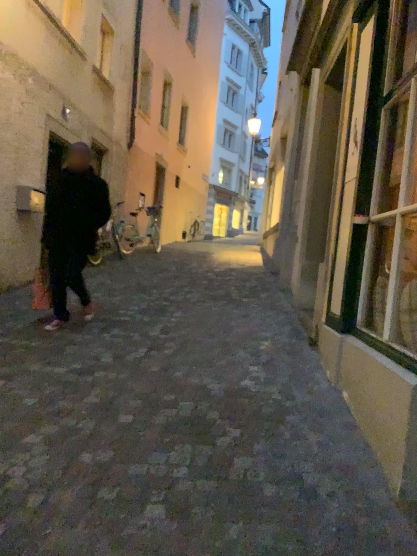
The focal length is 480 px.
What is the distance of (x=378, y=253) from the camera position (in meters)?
3.10

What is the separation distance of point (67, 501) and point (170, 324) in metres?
2.72

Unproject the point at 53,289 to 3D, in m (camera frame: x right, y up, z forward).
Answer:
(-1.40, -0.10, 4.32)

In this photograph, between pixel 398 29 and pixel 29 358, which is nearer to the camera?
pixel 398 29

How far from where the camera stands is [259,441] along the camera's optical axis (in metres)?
2.56

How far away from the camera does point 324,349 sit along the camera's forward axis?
3663 mm

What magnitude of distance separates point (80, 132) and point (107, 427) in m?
2.78

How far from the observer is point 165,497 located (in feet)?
6.75

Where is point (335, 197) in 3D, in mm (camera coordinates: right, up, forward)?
(942, 596, 3538)

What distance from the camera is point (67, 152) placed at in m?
4.16

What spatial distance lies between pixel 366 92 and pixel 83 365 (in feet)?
9.24

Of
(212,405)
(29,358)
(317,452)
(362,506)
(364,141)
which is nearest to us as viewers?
(362,506)

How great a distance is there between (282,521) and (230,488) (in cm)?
29

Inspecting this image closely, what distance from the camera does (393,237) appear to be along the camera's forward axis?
279 cm

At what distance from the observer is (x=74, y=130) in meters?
4.22

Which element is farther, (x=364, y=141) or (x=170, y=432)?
(x=364, y=141)

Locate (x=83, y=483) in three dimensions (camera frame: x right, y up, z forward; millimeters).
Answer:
(-557, -912, 2128)

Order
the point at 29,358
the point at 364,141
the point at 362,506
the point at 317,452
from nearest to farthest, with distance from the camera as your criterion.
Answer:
the point at 362,506 → the point at 317,452 → the point at 364,141 → the point at 29,358

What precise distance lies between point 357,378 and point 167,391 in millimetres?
1208

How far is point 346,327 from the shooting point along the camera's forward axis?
322 centimetres

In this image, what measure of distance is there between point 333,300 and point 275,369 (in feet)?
2.30

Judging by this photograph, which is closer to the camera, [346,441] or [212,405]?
[346,441]

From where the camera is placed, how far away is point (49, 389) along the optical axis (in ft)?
10.0
